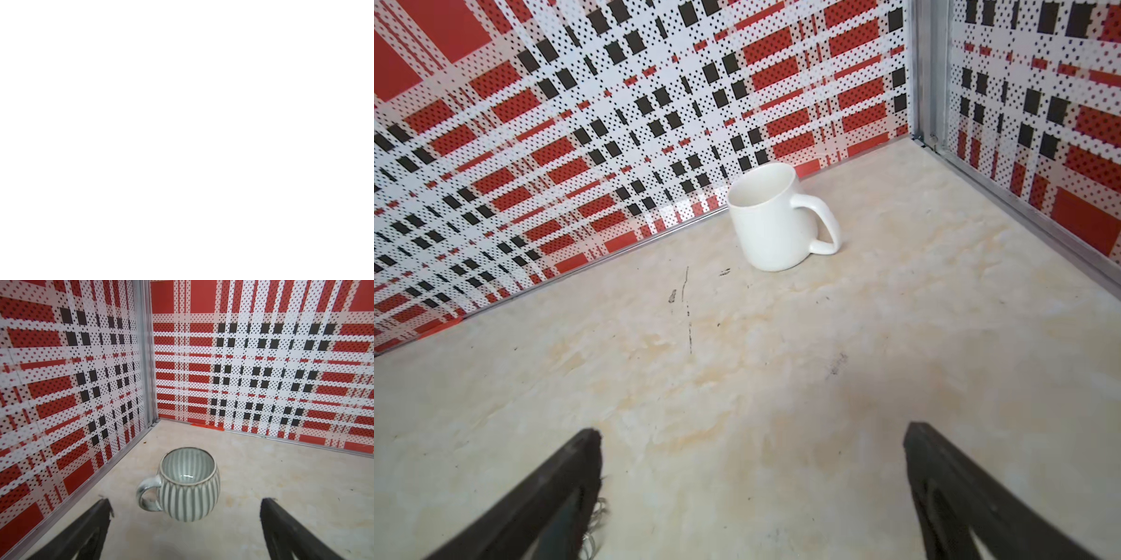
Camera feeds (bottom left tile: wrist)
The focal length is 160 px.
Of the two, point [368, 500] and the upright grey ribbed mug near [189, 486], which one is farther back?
The farther one is point [368, 500].
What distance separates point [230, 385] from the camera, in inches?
Estimated at 19.3in.
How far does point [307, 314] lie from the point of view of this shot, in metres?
The depth is 0.373m.
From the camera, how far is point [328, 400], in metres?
I'd say 0.437m.
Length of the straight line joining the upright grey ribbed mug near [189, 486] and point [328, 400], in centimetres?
About 46.8cm, straight-line.
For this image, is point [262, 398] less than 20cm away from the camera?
no
